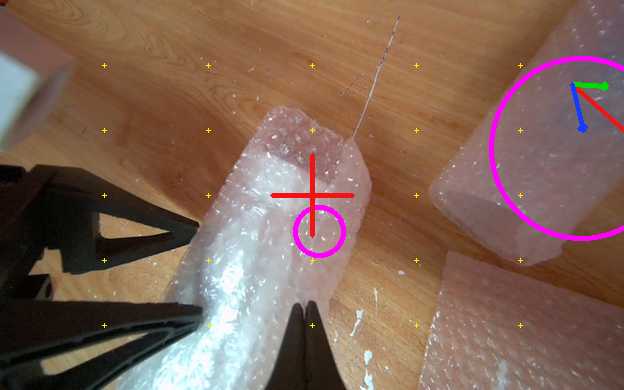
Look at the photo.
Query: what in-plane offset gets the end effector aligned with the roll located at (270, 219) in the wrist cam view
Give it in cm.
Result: 2.3 cm left, 1.1 cm up
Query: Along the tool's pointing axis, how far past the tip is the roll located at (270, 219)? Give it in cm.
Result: 5.4 cm
